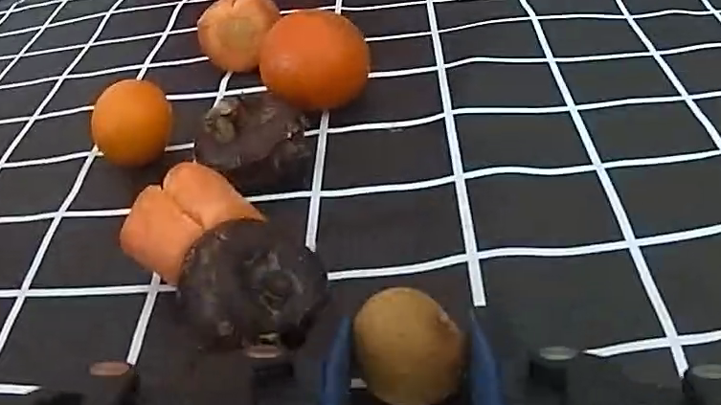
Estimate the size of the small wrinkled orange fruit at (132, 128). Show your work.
Actual size: about 3.1 cm
Endpoints: (132, 79), (132, 166)
Size in pixels = 166 - 79 = 87 px
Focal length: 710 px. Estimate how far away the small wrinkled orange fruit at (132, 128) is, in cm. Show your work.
Depth = focal length * actual size / size in pixels = 710 * 3.1 / 87 = 25.3 cm
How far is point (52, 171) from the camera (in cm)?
25.2
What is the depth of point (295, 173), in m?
0.233
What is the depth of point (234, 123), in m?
0.227
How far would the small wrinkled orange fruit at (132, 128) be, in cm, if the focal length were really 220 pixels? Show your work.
Depth = focal length * actual size / size in pixels = 220 * 3.1 / 87 = 7.8 cm
